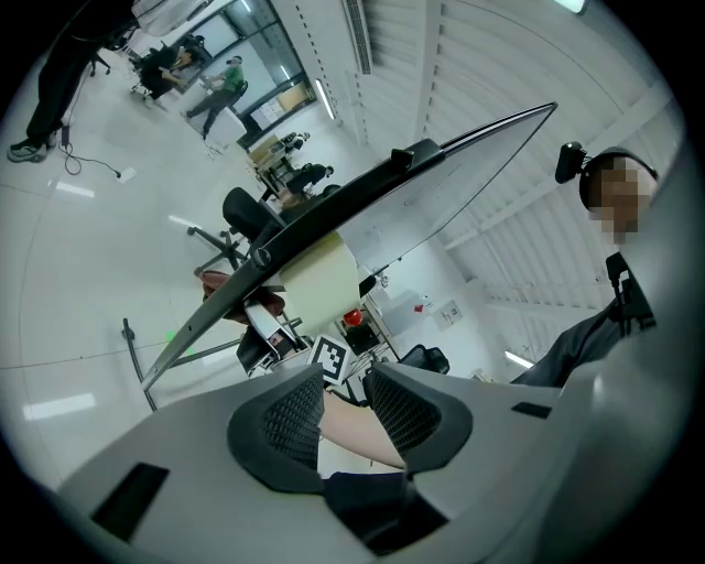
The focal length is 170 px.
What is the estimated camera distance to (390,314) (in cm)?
301.2

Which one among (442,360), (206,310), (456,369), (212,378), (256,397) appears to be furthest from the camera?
(456,369)

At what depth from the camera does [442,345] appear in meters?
3.20

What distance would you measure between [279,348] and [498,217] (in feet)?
8.67

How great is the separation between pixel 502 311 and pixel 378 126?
4.71 metres

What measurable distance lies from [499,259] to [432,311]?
1648 millimetres

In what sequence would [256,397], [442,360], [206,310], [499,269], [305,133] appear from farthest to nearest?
[305,133]
[499,269]
[442,360]
[206,310]
[256,397]

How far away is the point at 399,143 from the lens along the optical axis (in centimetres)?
267.2

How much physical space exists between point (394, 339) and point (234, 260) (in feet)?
10.50

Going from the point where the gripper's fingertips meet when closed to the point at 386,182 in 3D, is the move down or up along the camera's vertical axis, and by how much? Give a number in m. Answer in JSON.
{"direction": "up", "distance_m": 0.162}

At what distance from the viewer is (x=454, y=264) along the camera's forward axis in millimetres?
3367

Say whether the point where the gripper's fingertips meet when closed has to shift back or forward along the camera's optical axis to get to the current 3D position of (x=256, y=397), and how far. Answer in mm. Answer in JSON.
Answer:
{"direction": "back", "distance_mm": 50}

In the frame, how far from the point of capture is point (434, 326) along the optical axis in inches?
127.24

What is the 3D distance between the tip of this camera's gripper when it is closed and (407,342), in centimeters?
365.4

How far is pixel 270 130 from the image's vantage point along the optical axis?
3.46 metres

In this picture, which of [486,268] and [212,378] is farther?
[486,268]

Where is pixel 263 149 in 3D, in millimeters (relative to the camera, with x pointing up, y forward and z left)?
(3456, 3521, 2290)

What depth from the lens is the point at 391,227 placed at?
395mm

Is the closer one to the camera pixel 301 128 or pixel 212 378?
pixel 212 378

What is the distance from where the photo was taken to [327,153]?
3.93 metres

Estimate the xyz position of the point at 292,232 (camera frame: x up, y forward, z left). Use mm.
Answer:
(53, 189, 67)

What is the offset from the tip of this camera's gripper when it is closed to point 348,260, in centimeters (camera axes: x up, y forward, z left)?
(7.5, 10.3, 0.8)

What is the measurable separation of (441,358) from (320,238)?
1.92m

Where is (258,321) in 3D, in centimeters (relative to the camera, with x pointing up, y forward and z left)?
(-6.3, 21.7, 13.0)

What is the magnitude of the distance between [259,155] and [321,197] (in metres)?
4.02

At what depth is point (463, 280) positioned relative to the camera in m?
3.31

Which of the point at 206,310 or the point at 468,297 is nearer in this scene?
the point at 206,310
